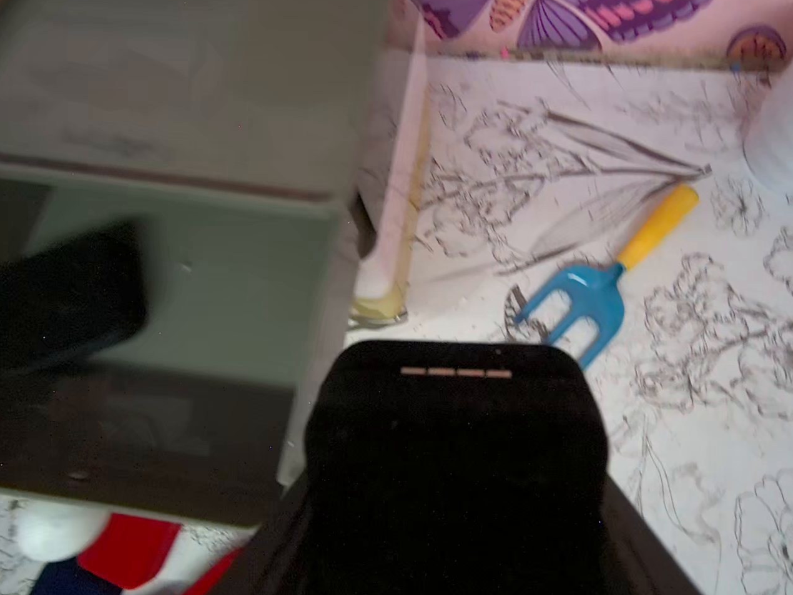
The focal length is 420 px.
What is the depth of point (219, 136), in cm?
19.2
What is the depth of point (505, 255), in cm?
39.9
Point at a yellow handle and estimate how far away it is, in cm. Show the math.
Location: (682, 200)
Edge pixels: (622, 264), (692, 189)
Size in pixels = √((692 − 622)² + (264 − 189)²) = 103 px
Physical size ≈ 9.7 cm
Distance = focal length × physical size ÷ size in pixels = 420 × 9.7 ÷ 103 = 39.6 cm
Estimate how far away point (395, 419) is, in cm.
7.1
